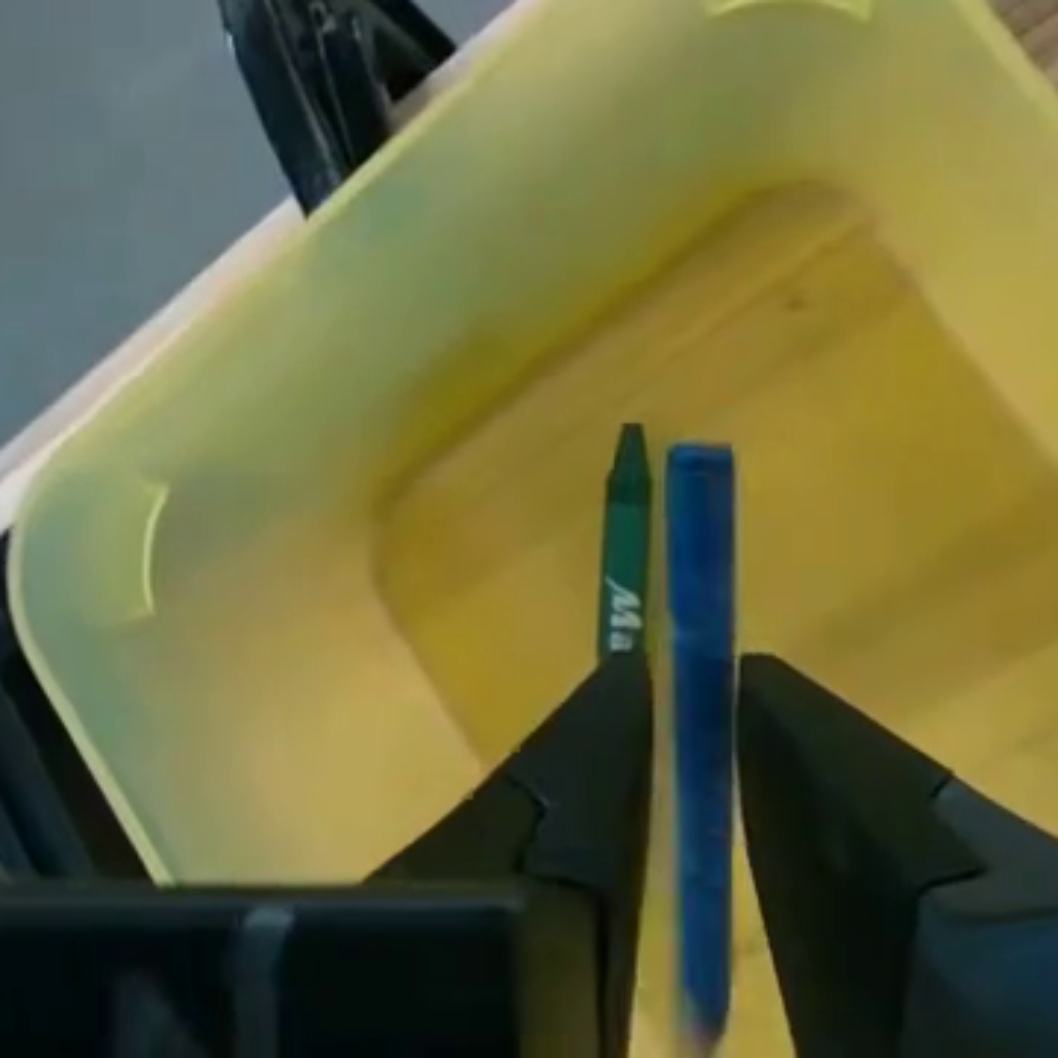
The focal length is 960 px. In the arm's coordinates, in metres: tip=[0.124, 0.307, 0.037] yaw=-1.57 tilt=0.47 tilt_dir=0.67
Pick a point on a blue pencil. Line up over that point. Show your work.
Blue pencil: pixel (703, 533)
Where the gripper would land: (772, 658)
Error right in the picture ≈ 0.000 m
Error up in the picture ≈ 0.020 m
Picture right, in the arm's axes = (cos(yaw), sin(yaw)) = (cos(-1.57), sin(-1.57)) = (0.001, -1.000)
Picture up, in the arm's axes = (-sin(yaw), cos(yaw)) = (1.000, 0.001)
Move = error right × picture right + error up × picture up = 0.000 × (0.001, -1.000) + 0.020 × (1.000, 0.001) = (0.020, 0.000) m
New position = tip + move = (0.124, 0.307) + (0.020, 0.000) = (0.144, 0.307) m
Length of the move = √(0.020² + 0.000²) = 0.02000 m
Lined up to begin with (within 0.02 m)? 0.02000 ≥ 0.02, so no
